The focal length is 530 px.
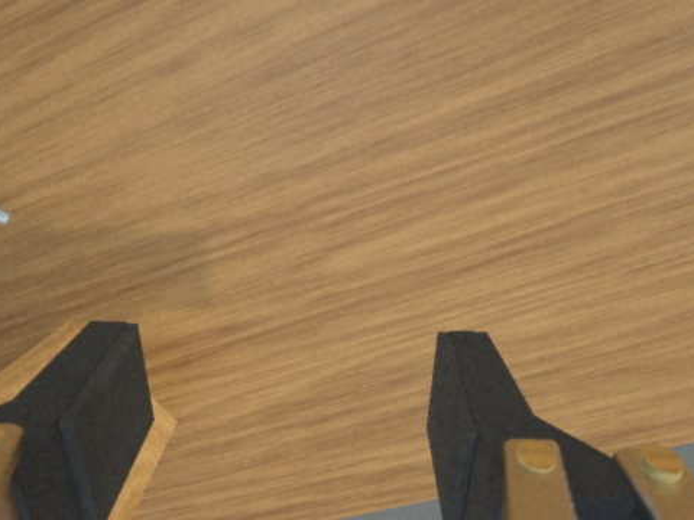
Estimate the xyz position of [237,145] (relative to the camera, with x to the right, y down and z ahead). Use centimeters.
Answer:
(-2.8, -2.9, 13.4)

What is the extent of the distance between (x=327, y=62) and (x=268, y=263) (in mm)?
55

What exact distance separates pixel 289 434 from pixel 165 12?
0.127 meters

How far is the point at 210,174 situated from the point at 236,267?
0.090ft

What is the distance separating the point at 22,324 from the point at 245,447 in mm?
80

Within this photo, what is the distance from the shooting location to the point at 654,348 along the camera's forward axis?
0.153m

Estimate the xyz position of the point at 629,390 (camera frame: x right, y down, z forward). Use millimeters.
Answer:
(84, 39, 159)

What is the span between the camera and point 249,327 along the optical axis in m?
0.157

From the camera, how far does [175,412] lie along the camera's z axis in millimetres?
173

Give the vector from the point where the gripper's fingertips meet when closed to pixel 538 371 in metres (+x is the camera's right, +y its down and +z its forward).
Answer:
(0.067, 0.011, 0.059)

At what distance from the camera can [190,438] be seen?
0.178 meters

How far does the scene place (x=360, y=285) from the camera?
5.87 inches

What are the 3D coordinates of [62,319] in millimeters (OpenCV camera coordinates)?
(-86, 18, 160)

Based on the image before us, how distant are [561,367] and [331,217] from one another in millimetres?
81

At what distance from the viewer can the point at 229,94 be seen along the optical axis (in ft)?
0.422

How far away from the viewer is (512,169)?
0.436ft

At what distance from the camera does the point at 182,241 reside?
14.6 centimetres

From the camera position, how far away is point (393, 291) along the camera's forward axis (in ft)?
0.490
